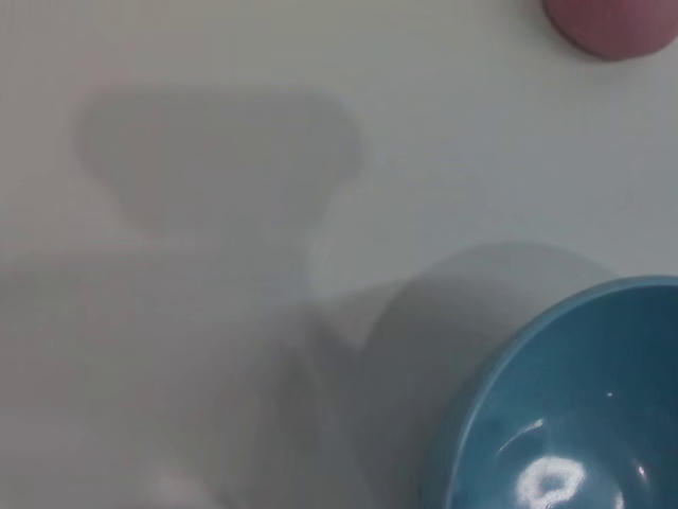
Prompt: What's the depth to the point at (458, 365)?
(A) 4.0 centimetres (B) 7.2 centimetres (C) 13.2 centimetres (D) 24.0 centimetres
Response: (D)

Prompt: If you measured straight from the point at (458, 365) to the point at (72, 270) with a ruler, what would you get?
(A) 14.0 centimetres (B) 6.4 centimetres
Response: (A)

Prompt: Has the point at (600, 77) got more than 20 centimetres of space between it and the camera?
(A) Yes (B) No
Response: (A)

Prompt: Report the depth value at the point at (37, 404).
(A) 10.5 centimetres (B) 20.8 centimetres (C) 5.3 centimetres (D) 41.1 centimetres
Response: (B)

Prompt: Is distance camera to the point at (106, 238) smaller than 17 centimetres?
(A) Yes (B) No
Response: (B)

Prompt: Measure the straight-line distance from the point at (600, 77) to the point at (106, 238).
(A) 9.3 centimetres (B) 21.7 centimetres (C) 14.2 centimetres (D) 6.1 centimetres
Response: (B)

